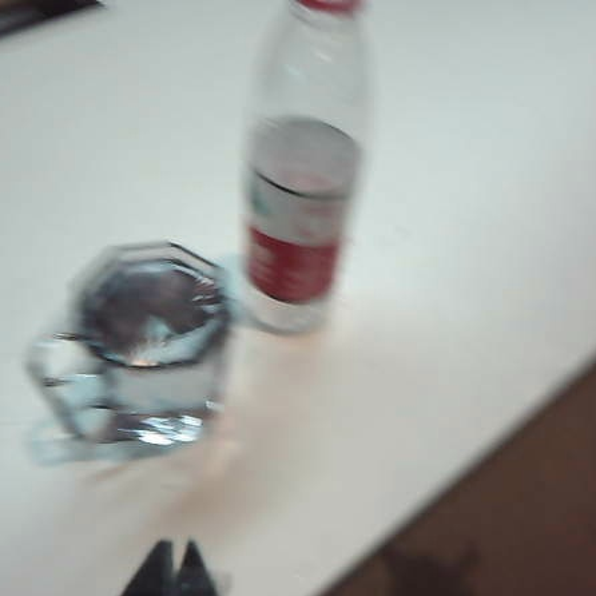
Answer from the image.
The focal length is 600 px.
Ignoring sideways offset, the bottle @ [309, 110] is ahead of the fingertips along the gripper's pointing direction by 0.244 m.
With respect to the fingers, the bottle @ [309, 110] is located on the right.
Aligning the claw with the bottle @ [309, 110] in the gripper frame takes 0.043 m right and 0.026 m up.
